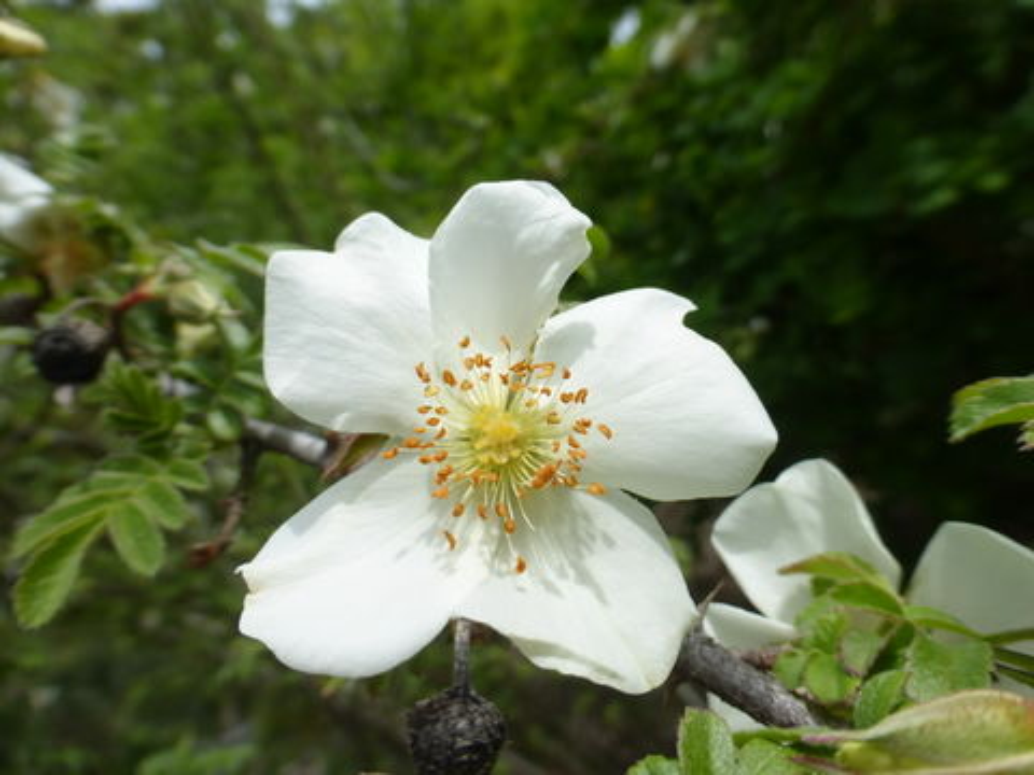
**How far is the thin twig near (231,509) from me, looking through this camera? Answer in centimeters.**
13.7

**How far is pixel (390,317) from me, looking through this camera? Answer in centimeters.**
11.9

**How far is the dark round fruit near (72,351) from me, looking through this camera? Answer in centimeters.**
13.3

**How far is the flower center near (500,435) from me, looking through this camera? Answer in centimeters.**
12.5

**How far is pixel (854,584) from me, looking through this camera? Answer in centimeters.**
11.6

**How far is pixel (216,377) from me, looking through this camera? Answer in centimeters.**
14.0

